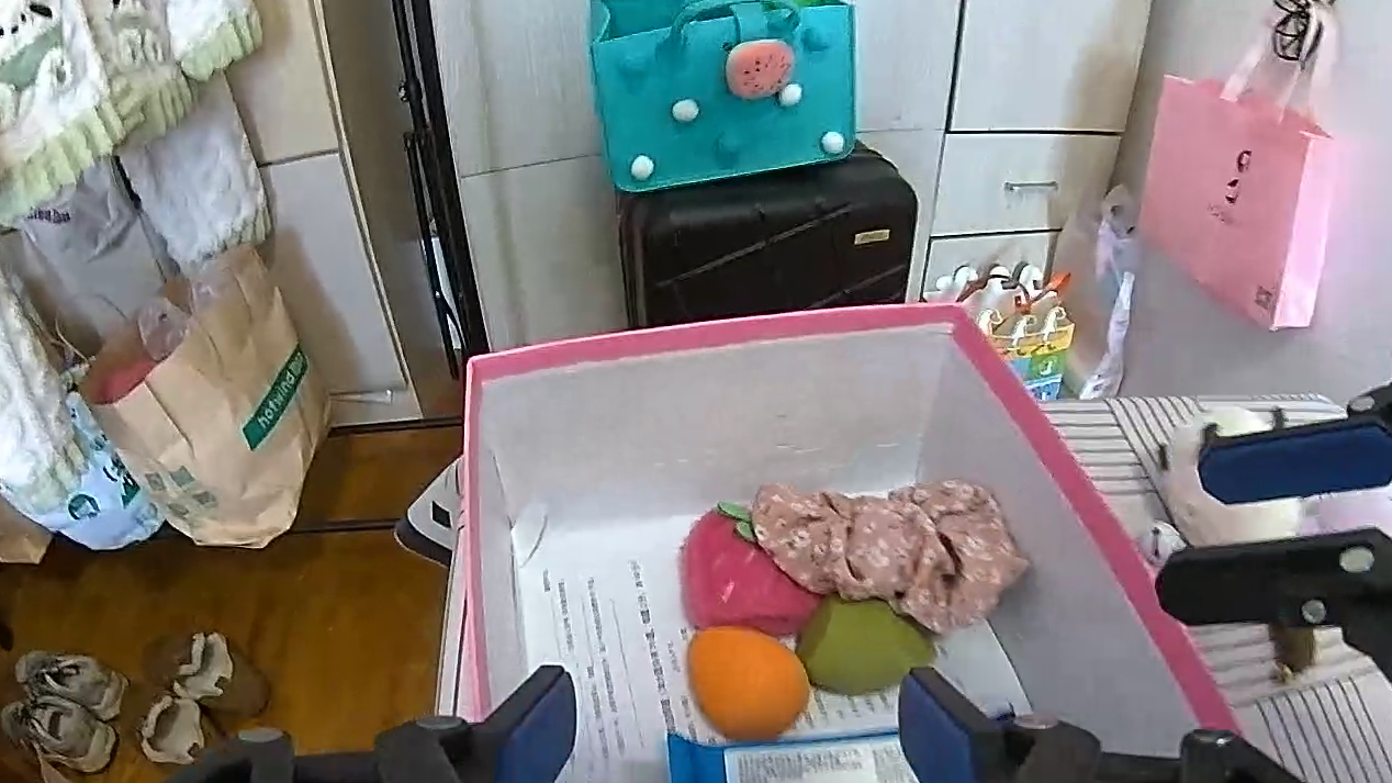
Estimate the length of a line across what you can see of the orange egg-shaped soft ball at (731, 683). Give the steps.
Real span ~ 4.4 cm
Opposite edges: (689, 683), (808, 683)
Span in the image = 808 - 689 = 119 px
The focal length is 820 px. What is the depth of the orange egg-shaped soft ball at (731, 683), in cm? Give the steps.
Distance = focal length * real span / span in the image = 820 * 4.4 / 119 = 30.3 cm
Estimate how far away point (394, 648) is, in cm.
106.8
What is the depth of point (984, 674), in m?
0.326
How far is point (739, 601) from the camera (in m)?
0.314
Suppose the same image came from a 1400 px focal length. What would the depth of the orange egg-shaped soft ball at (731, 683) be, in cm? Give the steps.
Distance = focal length * real span / span in the image = 1400 * 4.4 / 119 = 51.8 cm
